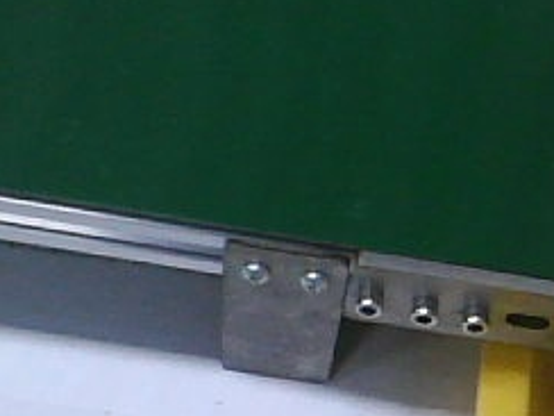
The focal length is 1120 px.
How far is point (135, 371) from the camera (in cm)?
34.1
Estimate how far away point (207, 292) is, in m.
0.357
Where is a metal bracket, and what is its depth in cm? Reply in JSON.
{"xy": [280, 289], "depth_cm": 29.9}
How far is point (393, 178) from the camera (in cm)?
30.1
